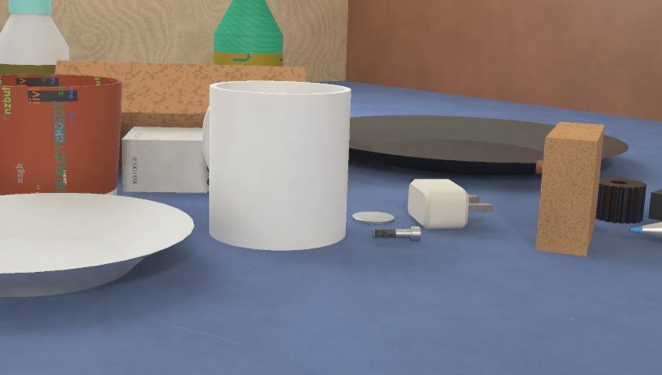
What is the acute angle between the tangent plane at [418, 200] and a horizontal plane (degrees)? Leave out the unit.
90

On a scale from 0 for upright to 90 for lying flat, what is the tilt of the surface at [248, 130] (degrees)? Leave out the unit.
0

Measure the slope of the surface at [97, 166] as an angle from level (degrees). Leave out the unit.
86

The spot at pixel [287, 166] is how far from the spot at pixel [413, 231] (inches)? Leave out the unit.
3

